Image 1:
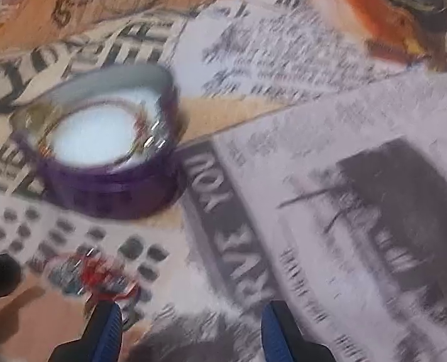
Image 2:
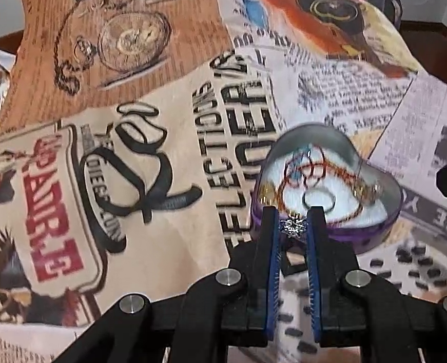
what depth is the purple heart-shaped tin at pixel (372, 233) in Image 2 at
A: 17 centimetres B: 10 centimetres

A

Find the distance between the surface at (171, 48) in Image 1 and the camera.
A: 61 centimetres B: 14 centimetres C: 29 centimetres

C

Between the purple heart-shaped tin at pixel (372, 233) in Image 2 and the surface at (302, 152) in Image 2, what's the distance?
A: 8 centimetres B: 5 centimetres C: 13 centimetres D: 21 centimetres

A

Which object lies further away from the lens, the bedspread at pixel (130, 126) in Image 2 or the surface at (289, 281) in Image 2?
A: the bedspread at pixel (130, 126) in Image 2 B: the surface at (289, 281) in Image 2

A

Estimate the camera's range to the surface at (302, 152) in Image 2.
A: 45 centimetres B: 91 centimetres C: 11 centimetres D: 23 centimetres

D

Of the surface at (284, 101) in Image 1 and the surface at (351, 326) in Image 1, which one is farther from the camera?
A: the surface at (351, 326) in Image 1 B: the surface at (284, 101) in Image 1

B

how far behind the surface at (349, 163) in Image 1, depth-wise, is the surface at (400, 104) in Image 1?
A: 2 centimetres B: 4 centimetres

B

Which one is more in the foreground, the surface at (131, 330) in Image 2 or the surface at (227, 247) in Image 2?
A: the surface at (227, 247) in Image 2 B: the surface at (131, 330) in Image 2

B

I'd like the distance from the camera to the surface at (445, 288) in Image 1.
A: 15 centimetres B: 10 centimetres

A

